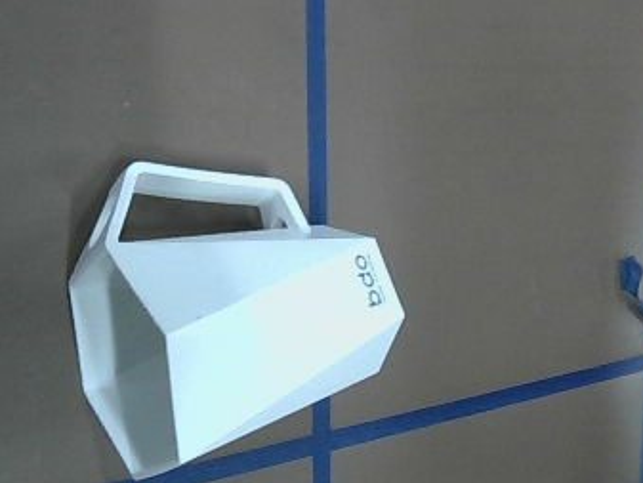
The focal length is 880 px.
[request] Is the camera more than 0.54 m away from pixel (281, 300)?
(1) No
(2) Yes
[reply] (1) No
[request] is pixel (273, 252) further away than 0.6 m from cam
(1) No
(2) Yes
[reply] (1) No
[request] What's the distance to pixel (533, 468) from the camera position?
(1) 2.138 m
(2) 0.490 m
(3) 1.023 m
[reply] (2) 0.490 m
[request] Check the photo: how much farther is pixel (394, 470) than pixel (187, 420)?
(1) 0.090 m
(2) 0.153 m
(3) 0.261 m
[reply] (2) 0.153 m
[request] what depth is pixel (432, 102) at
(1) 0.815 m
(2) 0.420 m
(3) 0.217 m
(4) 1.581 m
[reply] (2) 0.420 m
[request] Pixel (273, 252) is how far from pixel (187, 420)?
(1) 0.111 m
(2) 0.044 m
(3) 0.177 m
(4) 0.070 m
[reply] (4) 0.070 m
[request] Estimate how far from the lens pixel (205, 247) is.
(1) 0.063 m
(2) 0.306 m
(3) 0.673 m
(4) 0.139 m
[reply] (2) 0.306 m
